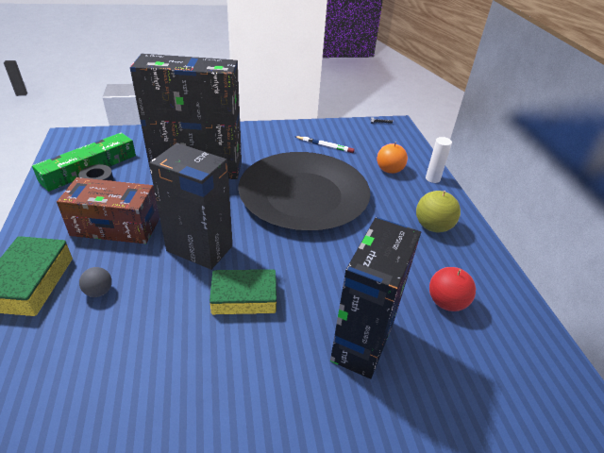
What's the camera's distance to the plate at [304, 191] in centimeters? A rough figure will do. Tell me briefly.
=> About 87 cm.
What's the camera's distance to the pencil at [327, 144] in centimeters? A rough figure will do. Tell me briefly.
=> About 100 cm.
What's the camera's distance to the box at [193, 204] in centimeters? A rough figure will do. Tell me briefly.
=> About 63 cm.
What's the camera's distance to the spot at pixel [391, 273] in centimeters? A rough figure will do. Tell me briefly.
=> About 48 cm.
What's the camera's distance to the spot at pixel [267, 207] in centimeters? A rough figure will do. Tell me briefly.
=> About 82 cm.
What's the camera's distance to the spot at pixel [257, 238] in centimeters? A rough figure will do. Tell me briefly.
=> About 77 cm.
